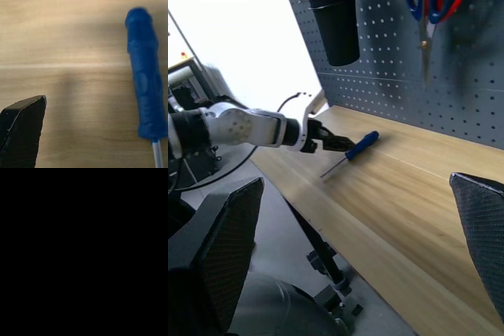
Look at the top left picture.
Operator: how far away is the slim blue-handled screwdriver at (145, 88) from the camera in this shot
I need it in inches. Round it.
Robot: 5 in.
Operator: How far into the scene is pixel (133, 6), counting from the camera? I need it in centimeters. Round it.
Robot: 16 cm.
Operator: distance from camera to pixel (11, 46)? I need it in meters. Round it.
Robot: 0.16 m.
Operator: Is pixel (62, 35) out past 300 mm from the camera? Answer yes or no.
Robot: No.
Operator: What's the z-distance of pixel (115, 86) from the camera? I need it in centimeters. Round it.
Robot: 14 cm.
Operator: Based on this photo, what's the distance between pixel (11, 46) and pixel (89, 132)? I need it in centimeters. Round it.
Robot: 9 cm.
